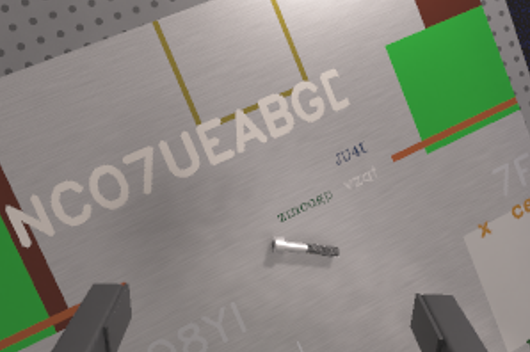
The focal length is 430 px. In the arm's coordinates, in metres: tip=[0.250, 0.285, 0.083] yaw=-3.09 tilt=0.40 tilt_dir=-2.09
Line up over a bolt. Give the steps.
Bolt: at (303, 248)
Spot straight below the gripper: (218, 223)
Error right in the picture ≈ 0.048 m
Error up in the picture ≈ -0.013 m
Picture right, in the arm's axes = (cos(yaw), sin(yaw)) = (cos(-3.09), sin(-3.09)) = (-0.999, -0.052)
Picture up, in the arm's axes = (-sin(yaw), cos(yaw)) = (0.052, -0.999)
Move = error right × picture right + error up × picture up = 0.048 × (-0.999, -0.052) + (-0.013) × (0.052, -0.999) = (-0.049, 0.010) m
Target = tip + move = (0.250, 0.285) + (-0.049, 0.010) = (0.201, 0.295) m
Distance to move = √((-0.049)² + 0.010²) = 0.050 m
Lined up before the move (within 0.02 m)? 0.050 ≥ 0.02, so no
